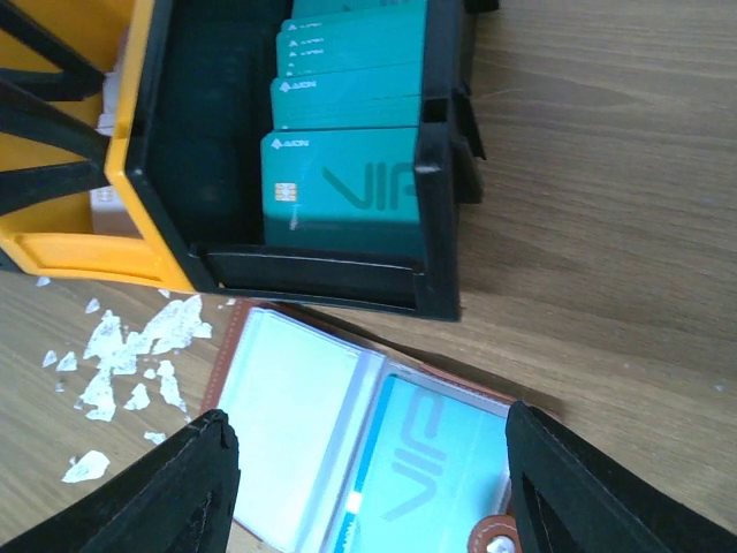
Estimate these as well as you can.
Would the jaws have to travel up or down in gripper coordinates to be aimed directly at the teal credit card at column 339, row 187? To aim directly at the teal credit card at column 339, row 187, the end effector must shift, in its own frame, up.
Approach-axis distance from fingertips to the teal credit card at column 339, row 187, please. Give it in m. Around 0.104 metres to go.
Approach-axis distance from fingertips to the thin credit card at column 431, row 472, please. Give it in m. Around 0.054 metres to go.
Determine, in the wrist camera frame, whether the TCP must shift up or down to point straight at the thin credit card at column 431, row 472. Head down to aim at the thin credit card at column 431, row 472.
